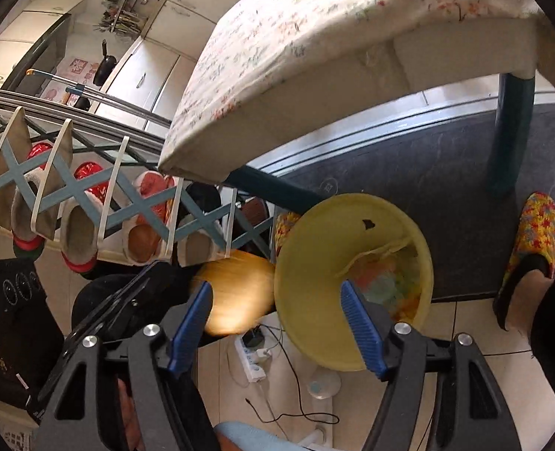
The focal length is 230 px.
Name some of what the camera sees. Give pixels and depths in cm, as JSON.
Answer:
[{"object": "yellow bin", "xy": [314, 260], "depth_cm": 37.1}]

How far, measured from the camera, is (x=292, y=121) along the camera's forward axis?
20.1 centimetres

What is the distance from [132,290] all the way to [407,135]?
597 millimetres

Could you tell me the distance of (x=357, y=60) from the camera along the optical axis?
0.114m

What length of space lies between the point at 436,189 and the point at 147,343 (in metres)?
0.525

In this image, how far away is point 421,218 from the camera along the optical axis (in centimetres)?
41.6

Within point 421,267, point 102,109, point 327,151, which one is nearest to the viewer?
point 421,267

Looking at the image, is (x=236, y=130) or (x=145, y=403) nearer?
(x=145, y=403)

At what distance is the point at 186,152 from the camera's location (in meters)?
0.255

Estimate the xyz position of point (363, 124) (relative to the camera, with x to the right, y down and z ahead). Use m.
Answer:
(0.238, -0.278, 0.559)

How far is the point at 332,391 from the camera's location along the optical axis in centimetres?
43.6

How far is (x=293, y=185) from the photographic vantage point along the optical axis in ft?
1.512

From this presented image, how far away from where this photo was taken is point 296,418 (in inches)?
18.80

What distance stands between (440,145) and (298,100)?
1.416ft

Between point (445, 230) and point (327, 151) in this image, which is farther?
point (327, 151)

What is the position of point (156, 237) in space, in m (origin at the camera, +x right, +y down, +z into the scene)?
(-0.317, 0.031, 0.539)

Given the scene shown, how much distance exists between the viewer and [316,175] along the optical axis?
0.651 metres

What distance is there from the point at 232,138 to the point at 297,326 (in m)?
0.260
